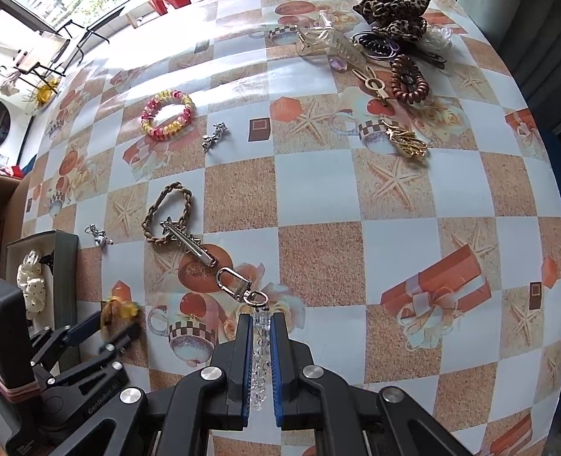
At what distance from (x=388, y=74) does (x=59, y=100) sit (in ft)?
1.903

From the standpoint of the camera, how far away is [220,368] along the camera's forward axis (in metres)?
0.072

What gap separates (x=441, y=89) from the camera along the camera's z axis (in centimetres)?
20.9

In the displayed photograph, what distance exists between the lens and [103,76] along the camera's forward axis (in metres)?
0.317

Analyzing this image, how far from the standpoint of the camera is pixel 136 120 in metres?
0.273

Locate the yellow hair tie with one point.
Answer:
[122, 307]

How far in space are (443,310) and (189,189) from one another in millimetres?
245

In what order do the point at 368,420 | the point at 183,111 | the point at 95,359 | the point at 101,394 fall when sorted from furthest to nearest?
the point at 183,111, the point at 95,359, the point at 101,394, the point at 368,420

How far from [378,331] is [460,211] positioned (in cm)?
12.2

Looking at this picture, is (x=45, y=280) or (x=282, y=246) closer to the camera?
(x=282, y=246)

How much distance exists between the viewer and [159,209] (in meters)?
0.235

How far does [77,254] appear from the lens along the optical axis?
9.91 inches

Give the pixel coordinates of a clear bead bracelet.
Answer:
(260, 362)

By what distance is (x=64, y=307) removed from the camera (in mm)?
219

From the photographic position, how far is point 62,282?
22.2 cm

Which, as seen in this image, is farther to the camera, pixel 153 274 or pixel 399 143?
pixel 153 274

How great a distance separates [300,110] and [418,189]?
0.126 meters

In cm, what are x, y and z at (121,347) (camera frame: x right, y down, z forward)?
(-14.3, 10.5, 18.7)

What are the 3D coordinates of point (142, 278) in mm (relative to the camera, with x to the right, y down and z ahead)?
(-132, 46, 225)
